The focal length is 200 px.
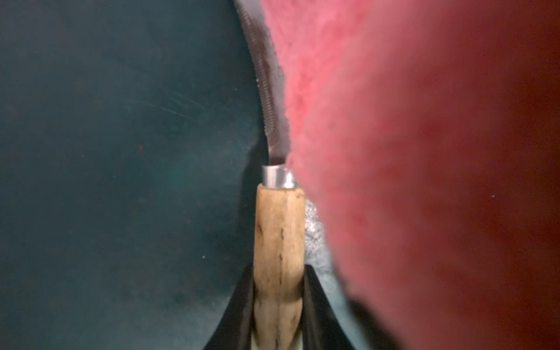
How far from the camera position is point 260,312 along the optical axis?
70 millimetres

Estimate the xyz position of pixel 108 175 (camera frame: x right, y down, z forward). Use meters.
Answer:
(-0.070, 0.002, 0.081)

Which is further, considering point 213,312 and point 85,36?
point 213,312

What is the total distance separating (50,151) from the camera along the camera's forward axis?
0.077 meters

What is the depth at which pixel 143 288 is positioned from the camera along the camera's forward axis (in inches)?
3.50

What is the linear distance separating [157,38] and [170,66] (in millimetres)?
11

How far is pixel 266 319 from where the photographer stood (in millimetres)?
69

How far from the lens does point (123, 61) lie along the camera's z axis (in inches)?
3.03

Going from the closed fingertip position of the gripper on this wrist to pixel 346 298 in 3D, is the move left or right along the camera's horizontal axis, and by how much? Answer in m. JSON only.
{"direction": "right", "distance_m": 0.036}

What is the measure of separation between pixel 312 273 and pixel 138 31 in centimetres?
11.2

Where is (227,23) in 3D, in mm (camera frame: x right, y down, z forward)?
(-21, -57, 80)

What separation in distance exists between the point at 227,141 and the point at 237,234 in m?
0.040

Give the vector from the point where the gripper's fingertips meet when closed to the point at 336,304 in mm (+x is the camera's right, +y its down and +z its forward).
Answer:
(31, 15, 7)

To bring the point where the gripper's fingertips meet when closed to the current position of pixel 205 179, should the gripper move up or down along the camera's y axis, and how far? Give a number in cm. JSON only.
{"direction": "up", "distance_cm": 4.7}

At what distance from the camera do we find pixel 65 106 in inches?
2.99

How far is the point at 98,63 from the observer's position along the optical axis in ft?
0.249

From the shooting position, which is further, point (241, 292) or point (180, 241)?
point (180, 241)

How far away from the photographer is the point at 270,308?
70 mm

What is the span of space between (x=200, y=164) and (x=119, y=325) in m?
0.079

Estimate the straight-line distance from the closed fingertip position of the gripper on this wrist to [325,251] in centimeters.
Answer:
2.7

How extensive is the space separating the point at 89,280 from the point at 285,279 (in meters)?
0.086

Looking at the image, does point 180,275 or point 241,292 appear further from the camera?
point 180,275

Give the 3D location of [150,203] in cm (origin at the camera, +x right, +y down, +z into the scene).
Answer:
(-5.5, 1.3, 8.5)

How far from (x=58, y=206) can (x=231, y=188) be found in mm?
70

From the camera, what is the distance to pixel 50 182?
78 mm
